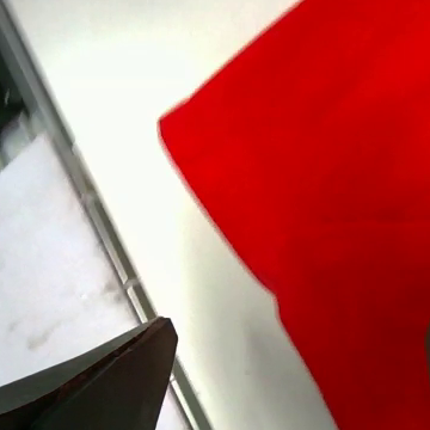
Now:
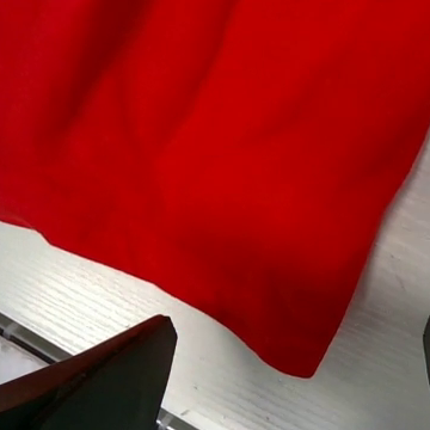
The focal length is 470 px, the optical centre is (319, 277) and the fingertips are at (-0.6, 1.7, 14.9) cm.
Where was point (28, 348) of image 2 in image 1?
[135, 312]
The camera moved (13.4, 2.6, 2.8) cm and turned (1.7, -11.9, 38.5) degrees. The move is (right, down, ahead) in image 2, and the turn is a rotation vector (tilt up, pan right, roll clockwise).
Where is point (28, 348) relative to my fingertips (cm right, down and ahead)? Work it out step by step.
In image 1: (135, 312)
Lens distortion: small
Without the rotation = (135, 312) rotated by (-1.7, 11.9, -38.5) degrees = (295, 395)
Shift in x = 295 - 28 = 267 px
Pixels from centre = 295 - 319 = -24 px
Depth = (focal length * move right - pixels from centre * move ahead) / shift = (470 * 13.4 - (-24) * 2.8) / 267 = (6298 - (-67.2)) / 267 = 6365.2 / 267 = 23.8 cm
Right of the camera: about -14.9 cm
Down from the camera: about 3.7 cm
Offset = (right, down, depth) - fingertips = (-14.9, 3.7, 23.8) - (-0.6, 1.7, 14.9) = (-14.3, 2.0, 8.9) cm
Between the fingers? no
